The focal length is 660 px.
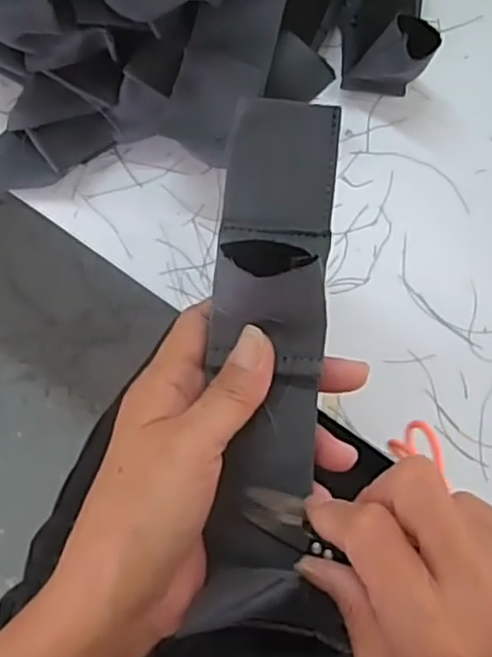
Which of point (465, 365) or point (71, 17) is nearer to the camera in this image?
point (71, 17)

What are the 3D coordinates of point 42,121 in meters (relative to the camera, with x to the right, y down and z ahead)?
(-0.114, -0.116, 0.360)

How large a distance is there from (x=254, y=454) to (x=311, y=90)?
0.20 m

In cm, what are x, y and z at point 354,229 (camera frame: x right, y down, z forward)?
(6.5, -6.0, 39.1)

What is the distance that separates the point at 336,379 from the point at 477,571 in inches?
3.55

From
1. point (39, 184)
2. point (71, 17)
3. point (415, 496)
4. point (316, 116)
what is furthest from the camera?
point (39, 184)

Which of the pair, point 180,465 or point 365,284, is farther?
point 365,284

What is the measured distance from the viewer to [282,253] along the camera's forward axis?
0.778 ft

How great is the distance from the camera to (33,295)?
116.5 cm

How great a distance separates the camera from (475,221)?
0.40 m

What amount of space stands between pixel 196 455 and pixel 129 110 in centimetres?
21.5

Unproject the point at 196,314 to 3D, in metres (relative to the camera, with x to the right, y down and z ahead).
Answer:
(-0.020, -0.006, 0.272)

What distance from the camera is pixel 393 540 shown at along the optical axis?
0.21 m

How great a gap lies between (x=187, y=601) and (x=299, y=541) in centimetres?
4.6

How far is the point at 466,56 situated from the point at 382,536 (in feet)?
1.02

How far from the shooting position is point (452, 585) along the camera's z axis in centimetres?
20.5

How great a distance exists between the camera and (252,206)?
0.27 m

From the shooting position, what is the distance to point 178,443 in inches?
8.96

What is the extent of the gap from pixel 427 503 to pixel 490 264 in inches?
8.97

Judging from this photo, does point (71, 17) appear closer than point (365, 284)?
Yes

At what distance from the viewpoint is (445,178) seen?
1.290ft

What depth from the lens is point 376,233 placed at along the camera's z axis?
0.39 m

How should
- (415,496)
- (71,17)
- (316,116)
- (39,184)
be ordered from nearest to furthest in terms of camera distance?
(415,496)
(316,116)
(71,17)
(39,184)
